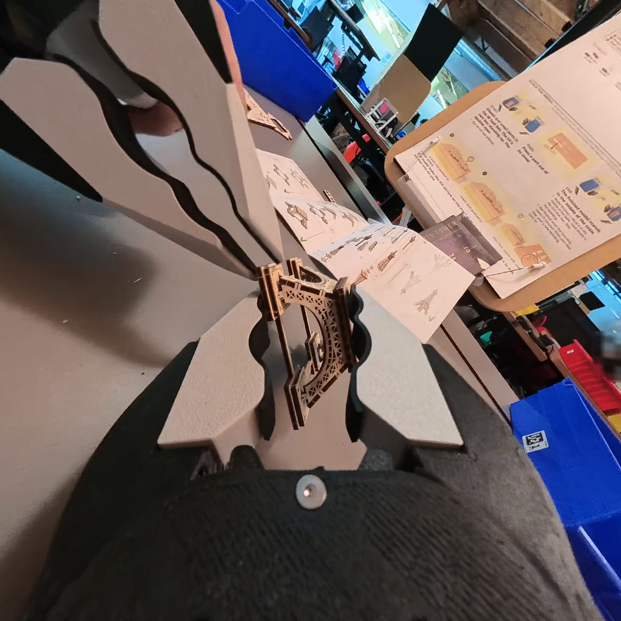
how far past the grey table seen at <67, 336> is the folded instruction sheet seen at <369, 262>, depth-wise
Measure in centimetres. Answer in JSON.
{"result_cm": 20.4}
If I'm looking through this camera, how far away is the printed page seen at <520, 188>? Measure in centimetres. Answer in JSON.
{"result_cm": 39.9}
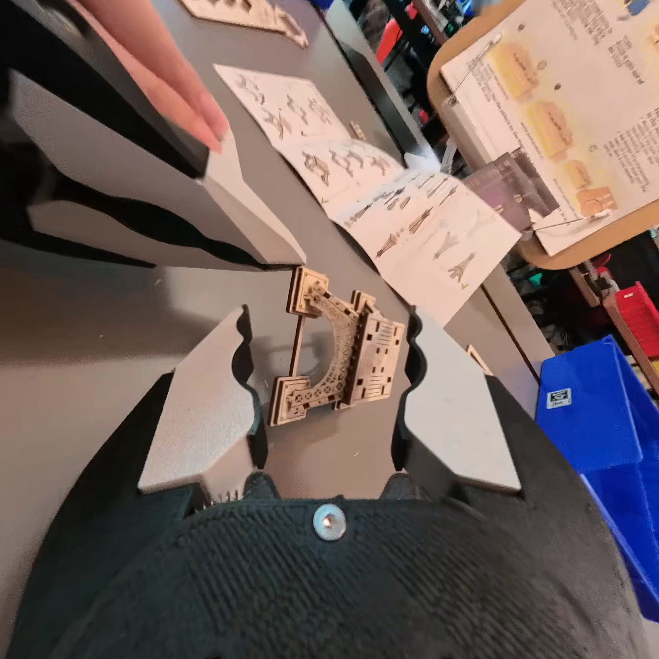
how far past the grey table seen at <89, 338> is the blue bin seen at <606, 428>, depth-wise
Measure in centimetres. Answer in JSON.
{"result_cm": 18.1}
If I'm looking through this camera, how far away is the wooden parts sheet seen at <249, 18>? Measure in centimetres. Answer in JSON.
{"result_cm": 32.8}
